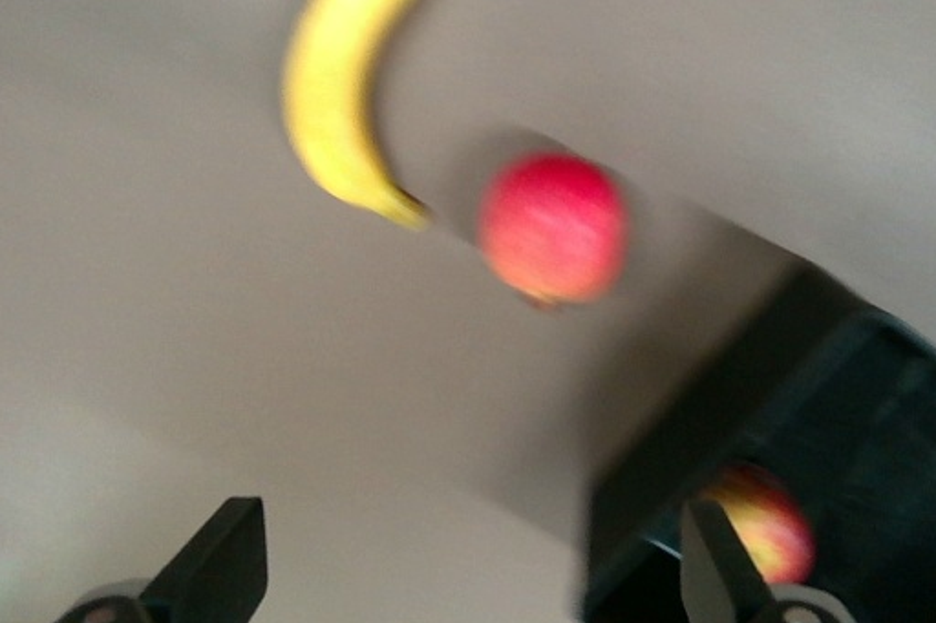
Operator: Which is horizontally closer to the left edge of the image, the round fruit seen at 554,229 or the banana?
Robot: the banana
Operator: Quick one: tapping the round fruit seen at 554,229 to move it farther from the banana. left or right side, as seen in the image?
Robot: left
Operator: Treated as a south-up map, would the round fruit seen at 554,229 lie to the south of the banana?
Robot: no
